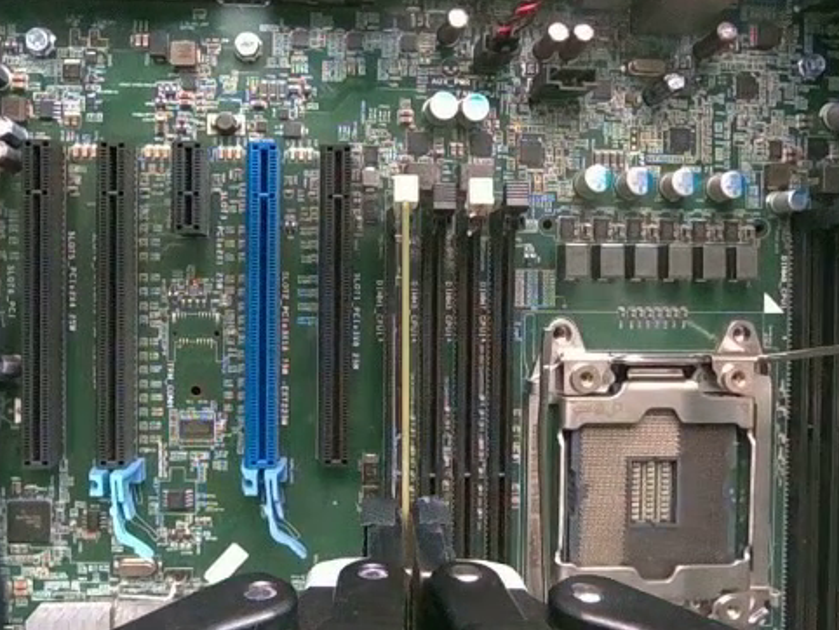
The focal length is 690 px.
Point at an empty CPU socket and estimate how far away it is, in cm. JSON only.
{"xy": [658, 469], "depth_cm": 20.4}
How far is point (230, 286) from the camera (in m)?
0.197
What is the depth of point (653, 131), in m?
0.205
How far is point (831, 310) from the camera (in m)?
0.207
